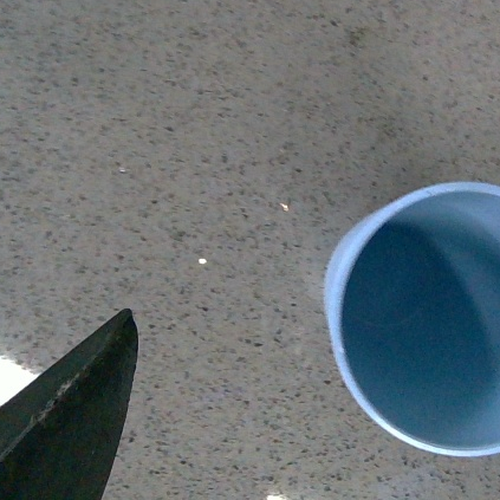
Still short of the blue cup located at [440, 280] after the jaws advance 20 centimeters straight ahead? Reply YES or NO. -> NO
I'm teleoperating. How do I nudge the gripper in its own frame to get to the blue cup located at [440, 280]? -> right 7.0 centimeters, down 7.3 centimeters, forward 11.1 centimeters
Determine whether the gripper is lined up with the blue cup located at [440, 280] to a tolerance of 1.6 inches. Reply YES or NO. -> NO
